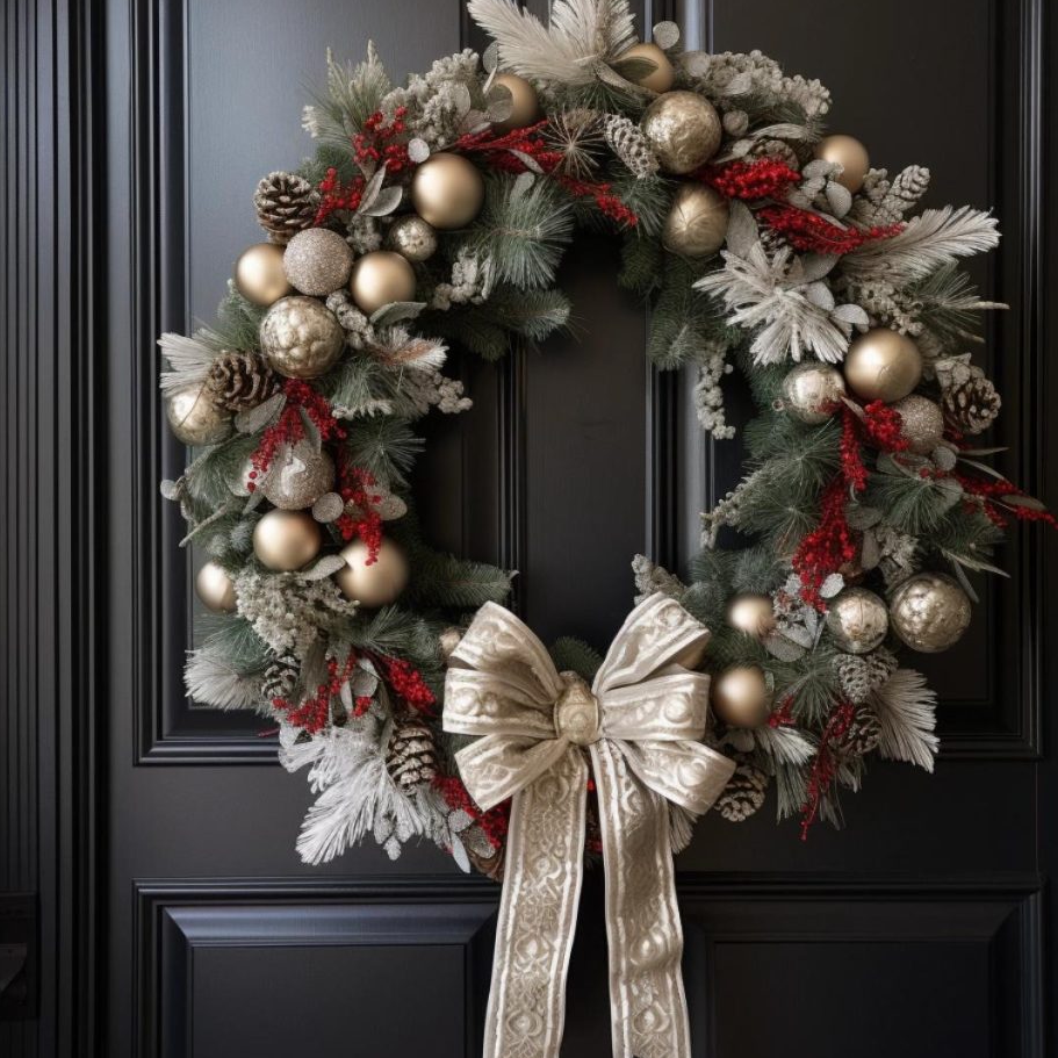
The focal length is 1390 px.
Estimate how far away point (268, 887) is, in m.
1.409
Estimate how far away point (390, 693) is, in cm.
126.9
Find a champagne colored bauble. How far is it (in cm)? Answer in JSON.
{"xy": [682, 130], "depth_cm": 124.5}
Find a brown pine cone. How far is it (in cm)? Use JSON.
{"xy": [285, 204], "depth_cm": 123.0}
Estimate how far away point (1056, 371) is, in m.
1.443
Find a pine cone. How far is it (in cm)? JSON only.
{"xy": [411, 757], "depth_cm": 124.0}
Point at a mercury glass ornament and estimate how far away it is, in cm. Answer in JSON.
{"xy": [929, 613], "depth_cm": 126.1}
